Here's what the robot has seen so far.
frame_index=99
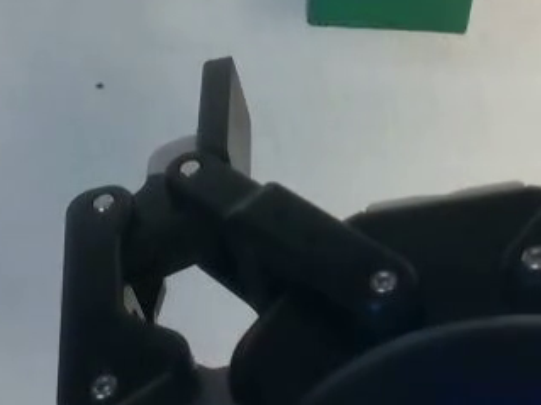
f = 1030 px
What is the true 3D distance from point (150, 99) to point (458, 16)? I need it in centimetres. approx. 12.7 cm
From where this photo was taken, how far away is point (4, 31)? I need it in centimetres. approx. 36.7 cm
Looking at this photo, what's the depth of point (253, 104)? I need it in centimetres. approx. 38.3 cm
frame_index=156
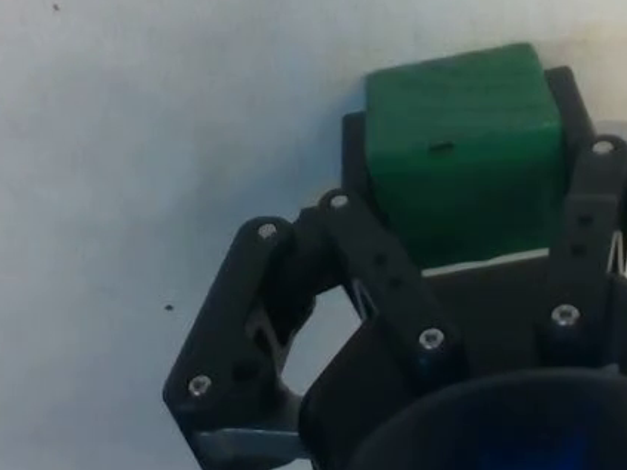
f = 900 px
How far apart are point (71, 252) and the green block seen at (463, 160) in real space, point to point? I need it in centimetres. approx. 15.6 cm
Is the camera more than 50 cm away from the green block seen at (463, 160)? no
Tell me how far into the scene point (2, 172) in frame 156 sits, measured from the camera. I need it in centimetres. approx. 29.8 cm
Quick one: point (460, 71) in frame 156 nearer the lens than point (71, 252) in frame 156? yes
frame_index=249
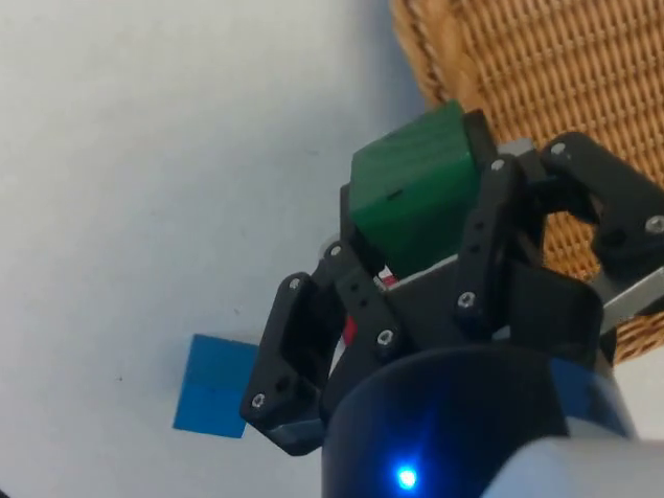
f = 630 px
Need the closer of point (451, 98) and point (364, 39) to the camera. point (451, 98)
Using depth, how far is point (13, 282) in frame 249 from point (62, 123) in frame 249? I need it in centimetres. approx. 12.9 cm
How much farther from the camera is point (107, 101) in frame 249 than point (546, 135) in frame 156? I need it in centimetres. 15.1 cm
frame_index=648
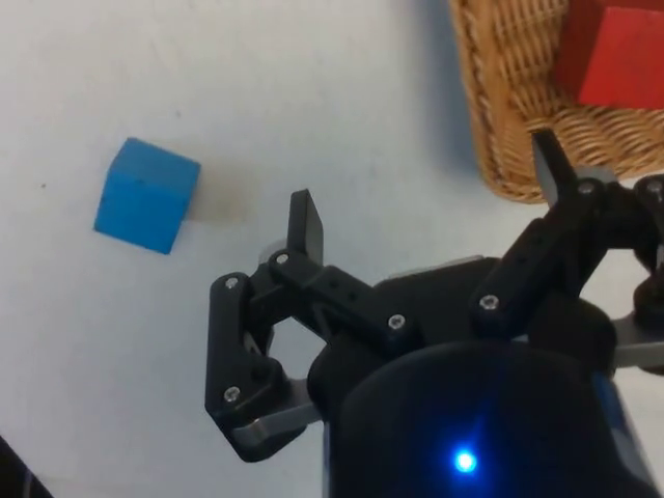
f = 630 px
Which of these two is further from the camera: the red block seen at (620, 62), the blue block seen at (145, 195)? the blue block
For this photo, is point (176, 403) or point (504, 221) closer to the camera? point (504, 221)
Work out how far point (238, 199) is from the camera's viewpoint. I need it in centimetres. approx. 44.7 cm
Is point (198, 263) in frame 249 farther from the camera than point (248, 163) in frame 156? yes
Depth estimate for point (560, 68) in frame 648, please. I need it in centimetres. approx. 37.0 cm
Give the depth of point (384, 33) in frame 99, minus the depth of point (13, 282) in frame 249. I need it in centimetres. -6.9 cm
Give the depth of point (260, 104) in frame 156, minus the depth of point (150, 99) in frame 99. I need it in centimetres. -10.7 cm
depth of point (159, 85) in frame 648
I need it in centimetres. approx. 40.1 cm
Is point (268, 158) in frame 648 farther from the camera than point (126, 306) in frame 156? yes
